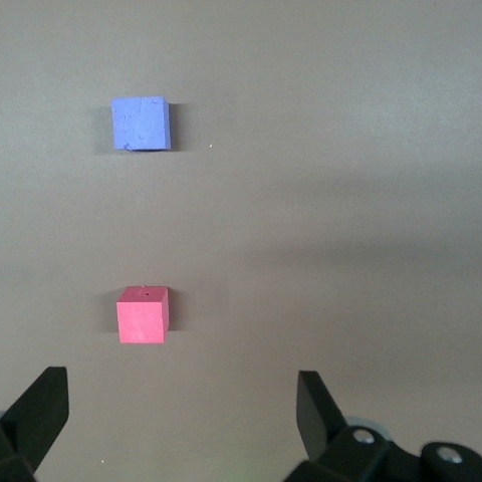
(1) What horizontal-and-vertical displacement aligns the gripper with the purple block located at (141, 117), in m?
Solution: Left 0.068 meters; up 0.185 meters
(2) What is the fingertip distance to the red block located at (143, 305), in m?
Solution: 0.352 meters
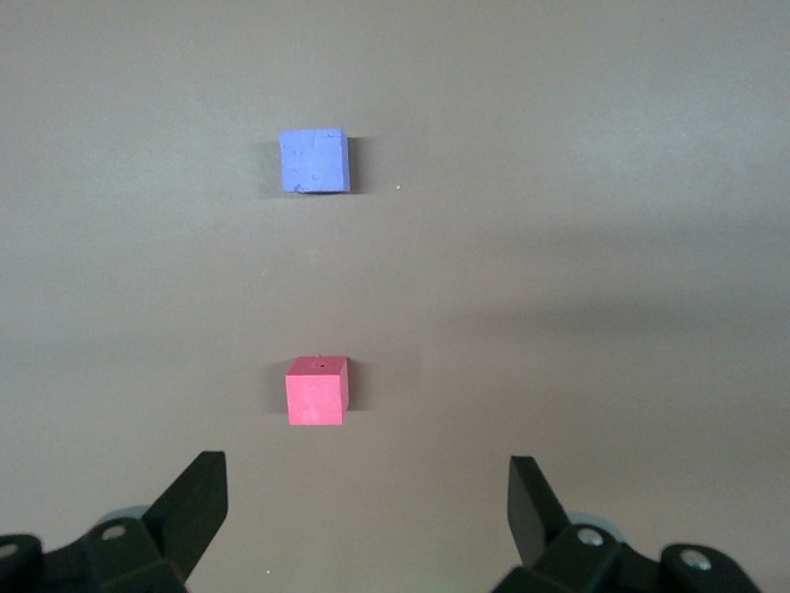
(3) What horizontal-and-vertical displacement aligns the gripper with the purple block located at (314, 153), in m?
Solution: Left 0.073 meters; up 0.180 meters
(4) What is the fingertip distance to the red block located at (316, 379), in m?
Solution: 0.363 meters
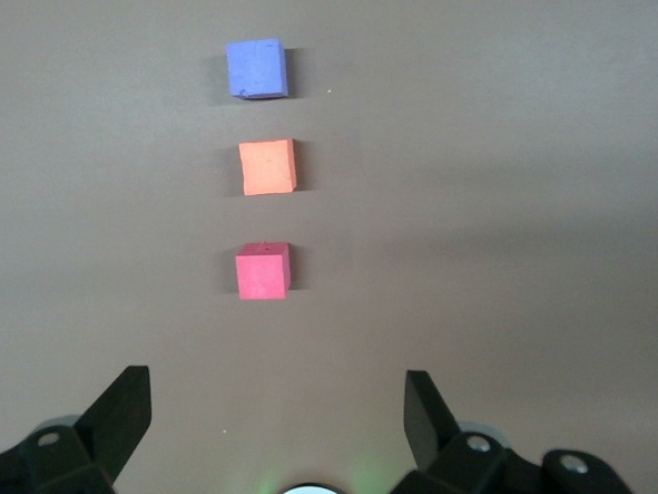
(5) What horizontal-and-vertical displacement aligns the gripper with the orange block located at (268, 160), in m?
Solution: Left 0.034 meters; up 0.116 meters
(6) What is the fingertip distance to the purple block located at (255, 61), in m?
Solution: 0.418 meters
